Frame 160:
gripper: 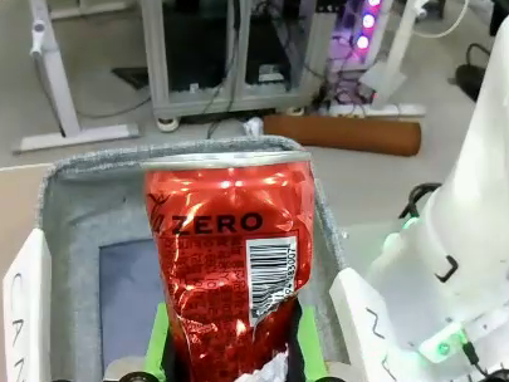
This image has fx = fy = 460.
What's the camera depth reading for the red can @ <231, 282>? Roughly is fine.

12 cm

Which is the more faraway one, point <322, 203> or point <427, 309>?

Point <427, 309>

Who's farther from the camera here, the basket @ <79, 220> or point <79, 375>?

The basket @ <79, 220>

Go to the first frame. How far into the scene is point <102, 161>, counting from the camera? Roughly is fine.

36 cm

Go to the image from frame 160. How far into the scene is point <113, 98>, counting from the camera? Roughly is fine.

180 cm

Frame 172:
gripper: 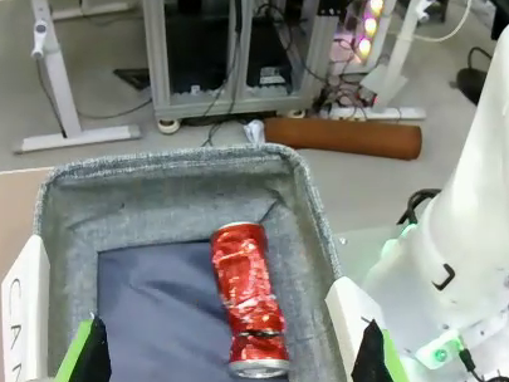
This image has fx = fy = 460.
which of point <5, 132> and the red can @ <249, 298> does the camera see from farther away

Point <5, 132>

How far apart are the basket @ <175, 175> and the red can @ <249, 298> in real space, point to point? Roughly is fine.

12 cm

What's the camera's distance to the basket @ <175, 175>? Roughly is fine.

38 cm

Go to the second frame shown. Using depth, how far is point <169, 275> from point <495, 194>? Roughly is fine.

29 cm

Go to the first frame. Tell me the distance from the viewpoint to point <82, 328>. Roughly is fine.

35 cm

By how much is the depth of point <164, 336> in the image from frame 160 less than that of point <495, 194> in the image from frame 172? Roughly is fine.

21 cm

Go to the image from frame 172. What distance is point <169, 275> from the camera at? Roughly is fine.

40 cm

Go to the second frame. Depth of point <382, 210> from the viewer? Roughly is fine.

157 cm

